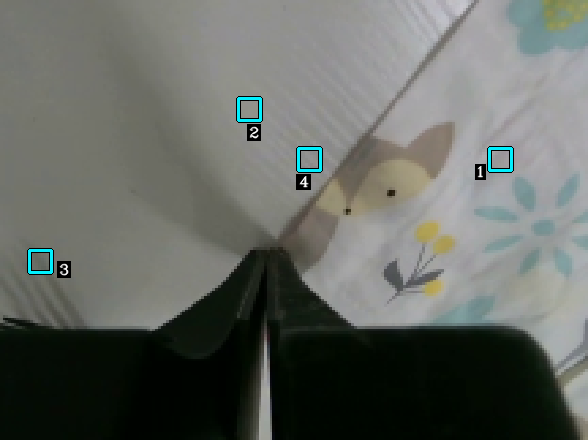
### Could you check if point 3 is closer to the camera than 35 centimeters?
Yes

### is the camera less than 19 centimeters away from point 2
Yes

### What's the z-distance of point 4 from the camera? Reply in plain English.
The distance from the camera to point 4 comes out to 13.2 centimeters.

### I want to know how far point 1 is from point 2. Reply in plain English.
The straight-line distance between point 1 and point 2 is 7.8 centimeters.

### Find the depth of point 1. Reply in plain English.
From the lens, point 1 is about 13.4 centimeters away.

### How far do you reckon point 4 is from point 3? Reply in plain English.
Measured point to point, point 4 and point 3 are 10.0 centimeters apart.

